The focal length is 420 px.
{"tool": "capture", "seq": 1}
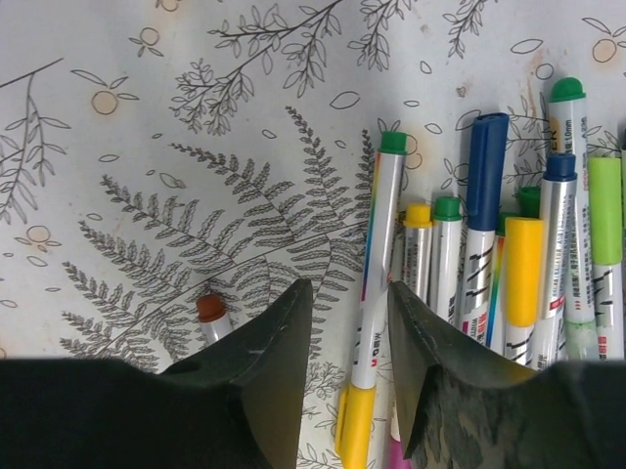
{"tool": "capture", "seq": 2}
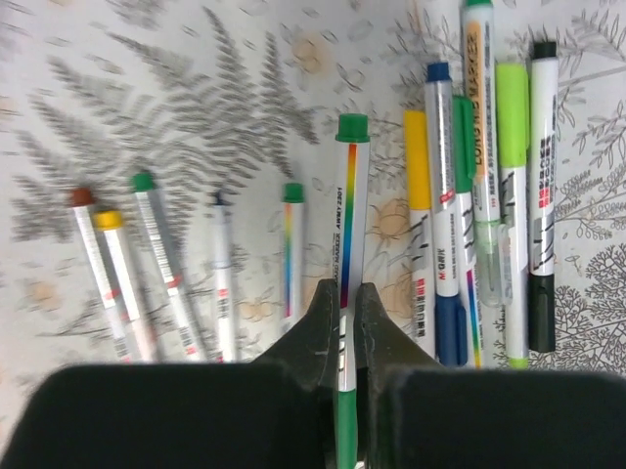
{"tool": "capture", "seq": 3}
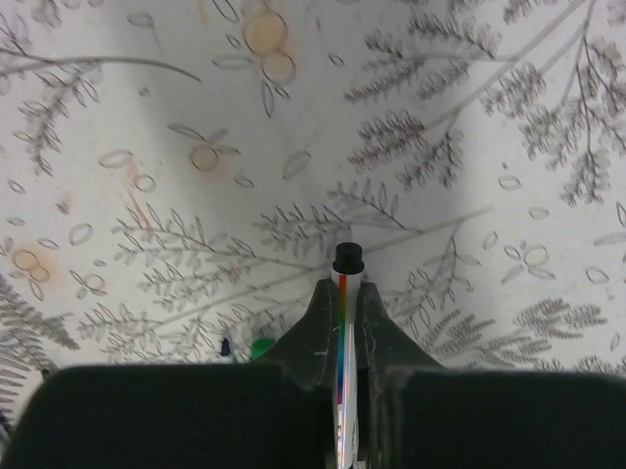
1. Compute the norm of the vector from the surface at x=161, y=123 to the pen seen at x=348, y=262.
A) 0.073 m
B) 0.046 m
A
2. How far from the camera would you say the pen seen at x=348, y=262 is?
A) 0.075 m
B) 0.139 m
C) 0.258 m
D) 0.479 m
B
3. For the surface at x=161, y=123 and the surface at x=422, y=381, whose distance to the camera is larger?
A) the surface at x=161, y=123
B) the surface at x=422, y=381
A
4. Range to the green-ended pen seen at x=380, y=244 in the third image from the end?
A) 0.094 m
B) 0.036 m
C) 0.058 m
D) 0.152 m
D
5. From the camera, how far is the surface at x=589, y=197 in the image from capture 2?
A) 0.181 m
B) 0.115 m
A
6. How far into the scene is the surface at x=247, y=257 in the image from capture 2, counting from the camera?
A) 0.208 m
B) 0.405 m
A
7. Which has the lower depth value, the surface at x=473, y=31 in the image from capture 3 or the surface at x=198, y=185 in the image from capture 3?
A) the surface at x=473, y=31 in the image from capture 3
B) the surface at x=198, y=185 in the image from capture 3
A
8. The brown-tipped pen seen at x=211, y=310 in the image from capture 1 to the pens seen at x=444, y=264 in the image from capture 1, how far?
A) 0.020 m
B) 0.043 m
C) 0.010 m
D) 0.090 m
D
